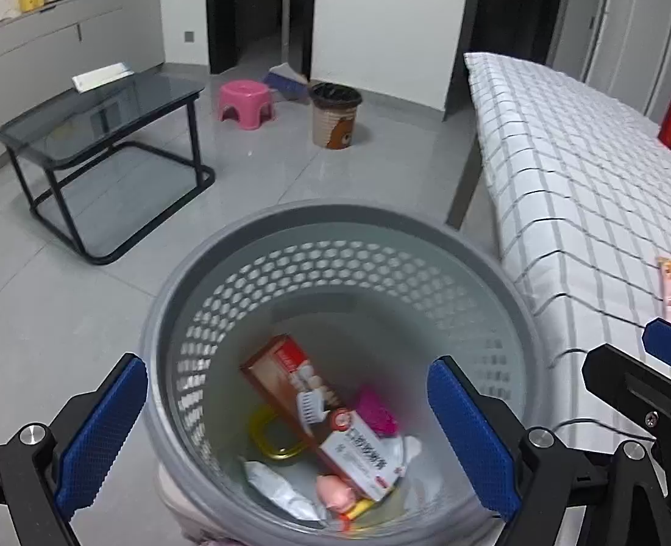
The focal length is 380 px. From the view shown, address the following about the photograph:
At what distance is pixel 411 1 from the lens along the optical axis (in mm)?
1756

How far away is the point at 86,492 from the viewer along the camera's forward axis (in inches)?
2.33

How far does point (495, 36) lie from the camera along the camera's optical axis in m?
2.856

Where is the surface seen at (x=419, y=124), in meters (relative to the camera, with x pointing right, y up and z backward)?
(0.538, 0.904, -2.144)

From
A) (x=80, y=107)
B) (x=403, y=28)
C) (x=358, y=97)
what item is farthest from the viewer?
(x=403, y=28)

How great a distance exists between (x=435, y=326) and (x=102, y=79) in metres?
1.656

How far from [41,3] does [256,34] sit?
1.911 m

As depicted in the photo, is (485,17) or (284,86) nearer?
(284,86)

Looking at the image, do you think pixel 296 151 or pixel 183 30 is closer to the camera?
pixel 296 151

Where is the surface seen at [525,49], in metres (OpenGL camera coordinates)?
(1.944, 2.120, -2.837)

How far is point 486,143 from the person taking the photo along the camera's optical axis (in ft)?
1.601

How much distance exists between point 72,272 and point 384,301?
3.997 feet

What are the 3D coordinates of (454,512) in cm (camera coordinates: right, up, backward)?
(6.4, -12.1, -15.5)

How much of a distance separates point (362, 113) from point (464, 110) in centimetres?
85.0

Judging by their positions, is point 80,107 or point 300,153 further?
point 300,153

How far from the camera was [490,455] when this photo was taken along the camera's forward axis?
0.249 feet

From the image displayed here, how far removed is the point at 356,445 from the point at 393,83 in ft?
7.704

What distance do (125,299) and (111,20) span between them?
2.088m

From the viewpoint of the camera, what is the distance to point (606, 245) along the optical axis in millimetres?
283

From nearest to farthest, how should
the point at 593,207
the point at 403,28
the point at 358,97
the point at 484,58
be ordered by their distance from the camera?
1. the point at 593,207
2. the point at 484,58
3. the point at 358,97
4. the point at 403,28

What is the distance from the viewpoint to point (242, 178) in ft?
5.118

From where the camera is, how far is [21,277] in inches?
40.43

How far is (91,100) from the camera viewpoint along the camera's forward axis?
111.0 centimetres
